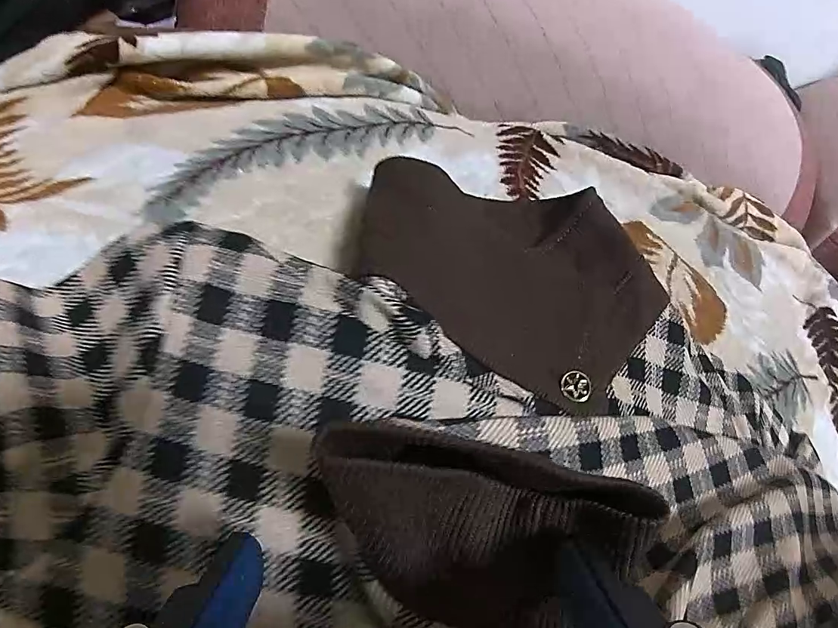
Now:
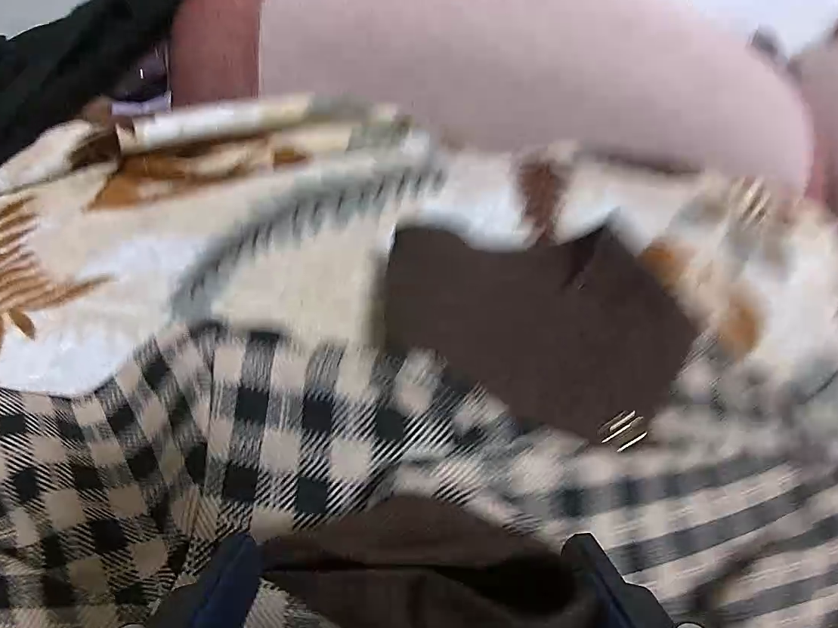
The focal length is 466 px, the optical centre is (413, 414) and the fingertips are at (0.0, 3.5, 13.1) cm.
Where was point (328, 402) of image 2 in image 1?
[290, 310]
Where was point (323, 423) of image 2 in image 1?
[282, 331]
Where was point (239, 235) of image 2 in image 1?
[223, 153]
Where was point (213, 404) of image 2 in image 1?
[175, 301]
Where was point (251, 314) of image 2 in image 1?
[224, 226]
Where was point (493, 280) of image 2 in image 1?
[467, 225]
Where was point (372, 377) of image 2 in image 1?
[336, 295]
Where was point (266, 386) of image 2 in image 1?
[231, 287]
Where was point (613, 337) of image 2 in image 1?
[576, 299]
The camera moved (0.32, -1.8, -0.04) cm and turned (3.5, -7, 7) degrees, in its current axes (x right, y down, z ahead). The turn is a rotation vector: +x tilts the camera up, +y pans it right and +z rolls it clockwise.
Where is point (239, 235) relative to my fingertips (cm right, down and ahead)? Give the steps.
Match in image 1: (223, 153)
Lens distortion: too large to triangulate
Depth by eye ≈ 24.4 cm
Right of the camera ≈ -10.2 cm
Down from the camera ≈ -10.5 cm
Offset = (right, down, depth) − fingertips = (-10.2, -10.5, 24.4) − (0.0, 3.5, 13.1) = (-10.2, -14.0, 11.3) cm
Between the fingers? no
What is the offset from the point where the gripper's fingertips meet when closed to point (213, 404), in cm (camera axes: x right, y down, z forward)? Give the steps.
Match in image 1: (175, 301)
Lens distortion: too large to triangulate
Depth by eye ≈ 15.8 cm
Right of the camera ≈ -7.3 cm
Down from the camera ≈ -0.4 cm
Offset = (right, down, depth) − fingertips = (-7.3, -0.4, 15.8) − (0.0, 3.5, 13.1) = (-7.3, -3.9, 2.7) cm
Between the fingers? no
